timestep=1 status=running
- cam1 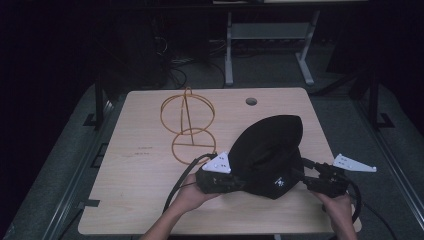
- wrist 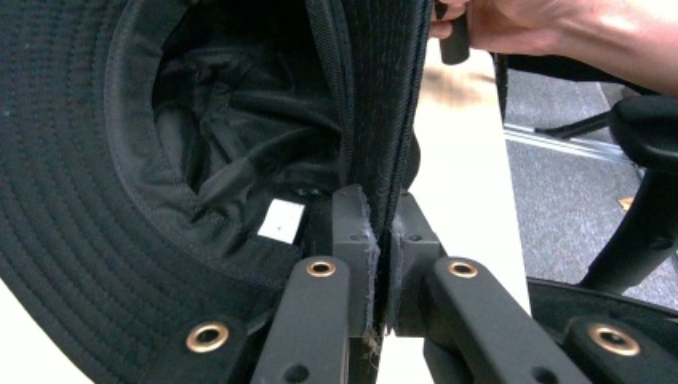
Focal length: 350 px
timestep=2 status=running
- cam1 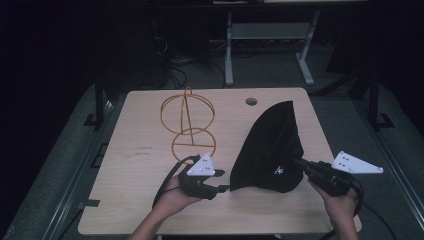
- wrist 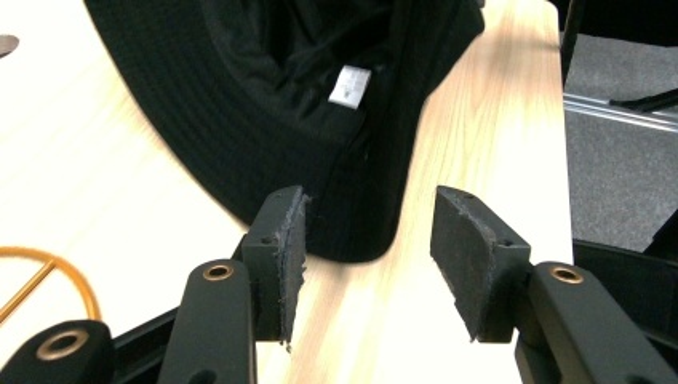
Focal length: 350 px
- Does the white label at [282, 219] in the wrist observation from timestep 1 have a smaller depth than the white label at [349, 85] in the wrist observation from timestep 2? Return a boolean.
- True
